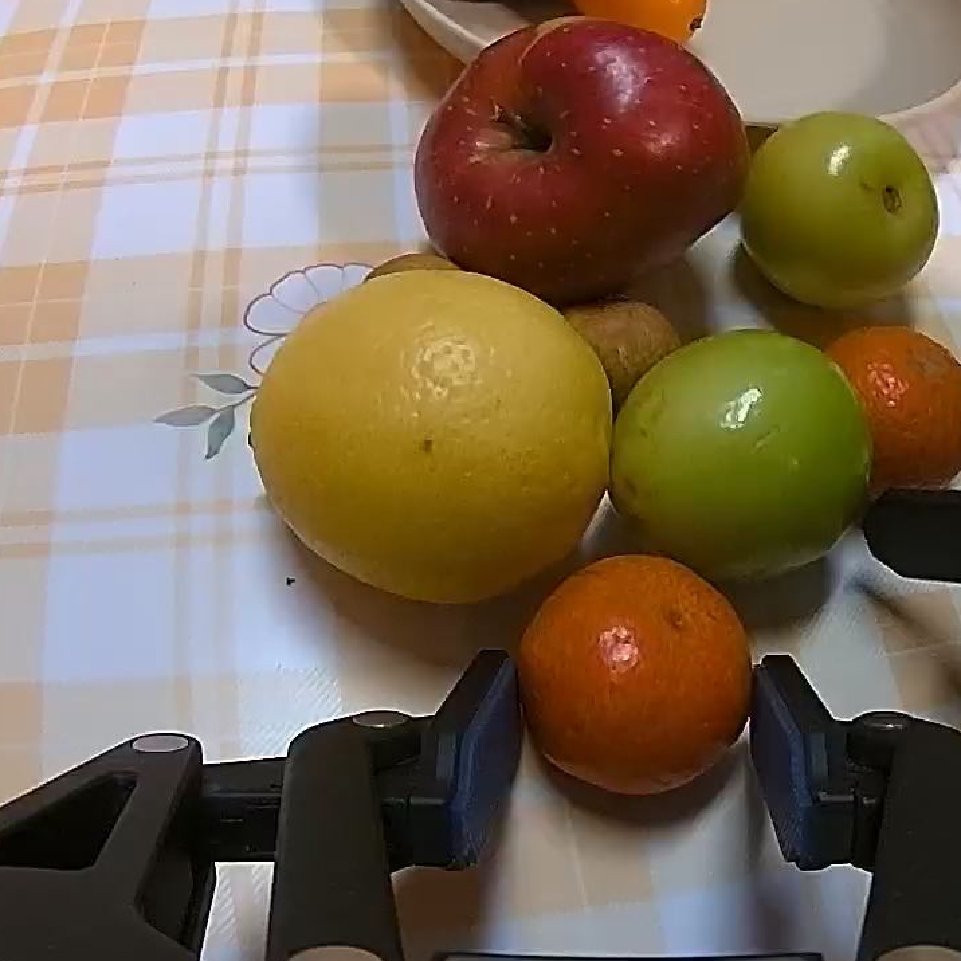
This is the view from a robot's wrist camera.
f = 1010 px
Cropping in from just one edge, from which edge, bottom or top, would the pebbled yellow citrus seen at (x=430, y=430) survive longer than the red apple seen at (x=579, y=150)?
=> top
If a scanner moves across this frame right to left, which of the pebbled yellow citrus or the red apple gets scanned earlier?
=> the red apple
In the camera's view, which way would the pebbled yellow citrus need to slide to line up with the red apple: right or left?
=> right
